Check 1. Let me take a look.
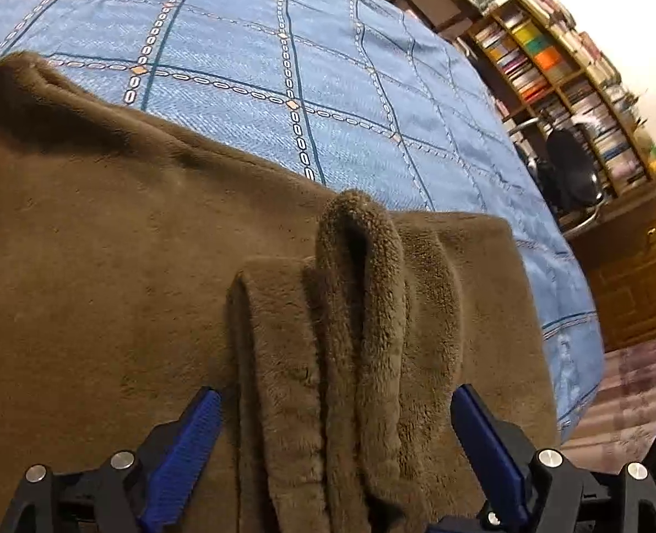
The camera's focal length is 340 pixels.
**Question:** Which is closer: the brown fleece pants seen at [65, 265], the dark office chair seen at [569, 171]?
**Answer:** Closer: the brown fleece pants

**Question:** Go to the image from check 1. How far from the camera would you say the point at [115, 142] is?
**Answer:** Around 13.6 cm.

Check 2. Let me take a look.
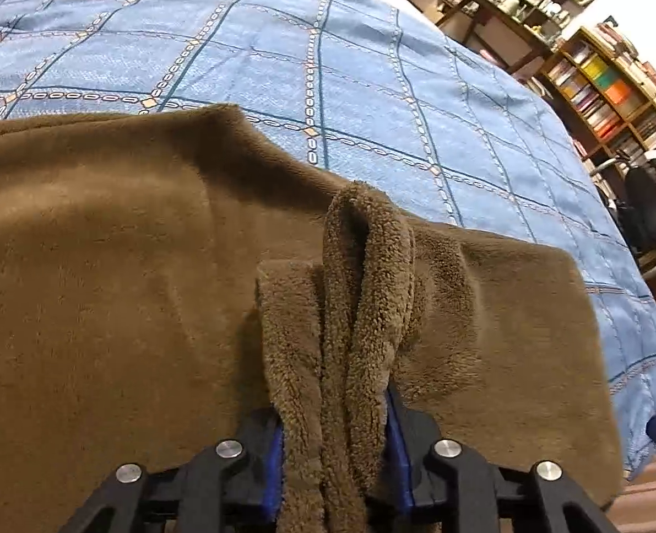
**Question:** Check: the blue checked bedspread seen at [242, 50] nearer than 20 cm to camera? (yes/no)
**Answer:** no

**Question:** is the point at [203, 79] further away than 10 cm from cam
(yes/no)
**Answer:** yes

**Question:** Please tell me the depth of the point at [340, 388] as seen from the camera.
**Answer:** Depth: 9.9 cm.

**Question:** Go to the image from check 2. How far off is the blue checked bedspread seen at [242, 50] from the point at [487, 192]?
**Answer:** Roughly 30.1 cm.

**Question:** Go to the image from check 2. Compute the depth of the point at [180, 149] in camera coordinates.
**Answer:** 16.5 cm or so.

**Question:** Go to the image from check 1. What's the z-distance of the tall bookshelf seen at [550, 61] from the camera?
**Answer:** 159.1 cm, roughly.

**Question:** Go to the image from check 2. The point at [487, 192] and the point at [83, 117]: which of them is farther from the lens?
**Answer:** Probably the point at [487, 192].

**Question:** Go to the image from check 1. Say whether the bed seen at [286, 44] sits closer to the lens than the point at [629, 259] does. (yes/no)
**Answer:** yes

